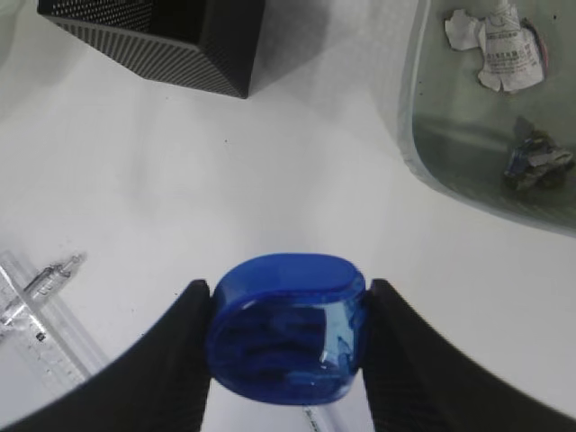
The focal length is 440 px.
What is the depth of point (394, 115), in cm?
27.9
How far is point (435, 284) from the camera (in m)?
0.278
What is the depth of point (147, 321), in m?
0.295
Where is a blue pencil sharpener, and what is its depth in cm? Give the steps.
Position in the image: (284, 342)
Endpoints: (210, 326), (364, 331)
Span in the image = √((364 - 210)² + (331 - 326)²) = 154 px
Actual span ≈ 3.6 cm
Distance from the camera = focal length × actual span / span in the image = 440 × 3.6 / 154 = 10.3 cm
